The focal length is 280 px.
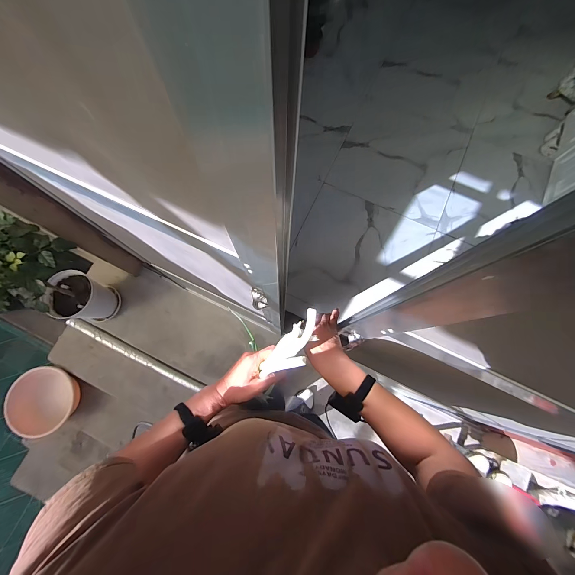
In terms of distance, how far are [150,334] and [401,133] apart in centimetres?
228.1

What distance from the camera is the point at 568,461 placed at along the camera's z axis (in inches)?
42.00

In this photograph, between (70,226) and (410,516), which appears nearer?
(410,516)

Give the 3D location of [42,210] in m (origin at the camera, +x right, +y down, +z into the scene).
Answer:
(-0.924, -0.289, 1.043)

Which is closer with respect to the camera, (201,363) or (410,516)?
(410,516)

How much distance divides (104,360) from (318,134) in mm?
1980

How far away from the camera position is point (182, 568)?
0.205m

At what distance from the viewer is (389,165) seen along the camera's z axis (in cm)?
180.5

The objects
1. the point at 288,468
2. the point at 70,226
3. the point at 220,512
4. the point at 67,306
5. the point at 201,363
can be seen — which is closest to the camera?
the point at 220,512

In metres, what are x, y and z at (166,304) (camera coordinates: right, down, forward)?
(-0.749, 0.106, 1.716)

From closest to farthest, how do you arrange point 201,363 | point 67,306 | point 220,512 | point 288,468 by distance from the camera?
point 220,512 < point 288,468 < point 67,306 < point 201,363

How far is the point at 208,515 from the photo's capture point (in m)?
0.247

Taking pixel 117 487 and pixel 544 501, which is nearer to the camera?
pixel 117 487

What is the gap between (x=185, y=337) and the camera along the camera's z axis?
1.712 meters

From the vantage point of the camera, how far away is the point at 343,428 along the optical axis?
5.015 ft

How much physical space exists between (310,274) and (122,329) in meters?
1.203

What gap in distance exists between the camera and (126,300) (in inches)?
66.11

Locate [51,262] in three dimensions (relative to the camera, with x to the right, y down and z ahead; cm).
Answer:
(-85.0, -9.0, 99.7)

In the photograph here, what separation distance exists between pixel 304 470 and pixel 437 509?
0.144 metres

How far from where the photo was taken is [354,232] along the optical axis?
1.804 meters

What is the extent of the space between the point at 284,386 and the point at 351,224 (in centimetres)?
108.7

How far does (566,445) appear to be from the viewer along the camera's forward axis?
0.667 meters

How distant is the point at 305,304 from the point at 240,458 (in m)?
1.453
